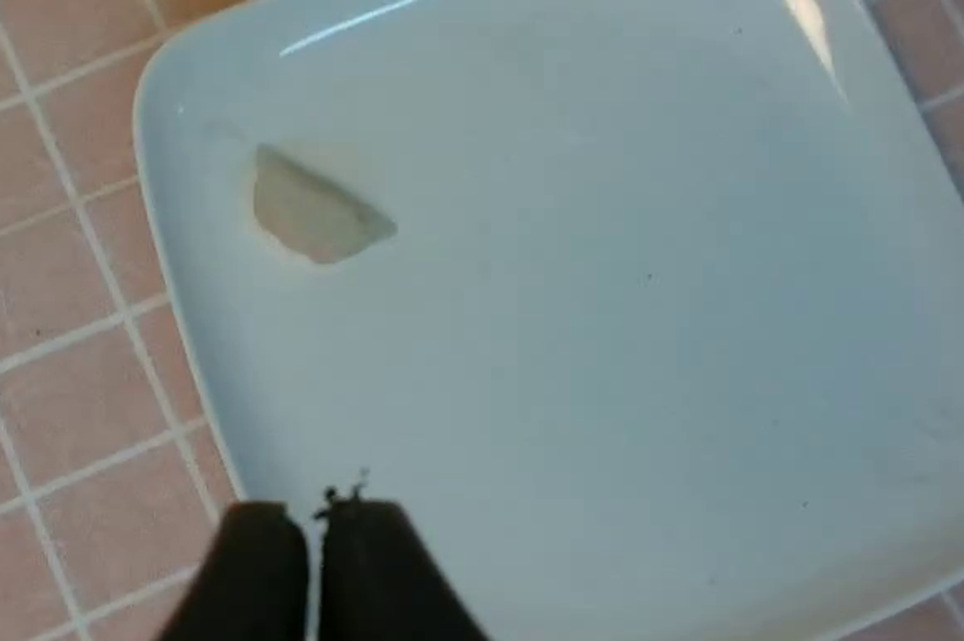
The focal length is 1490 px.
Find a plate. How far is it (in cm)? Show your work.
Location: (665, 364)
Edges: (222, 446), (940, 162)
Span in the image = √((940 − 222)² + (446 − 162)²) = 772 px
Physical span ≈ 23.7 cm
Distance from the camera = focal length × physical span ÷ span in the image = 1490 × 23.7 ÷ 772 = 45.7 cm
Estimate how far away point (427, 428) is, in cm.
44.3
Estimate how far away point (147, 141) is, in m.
0.44
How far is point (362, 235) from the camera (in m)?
0.45
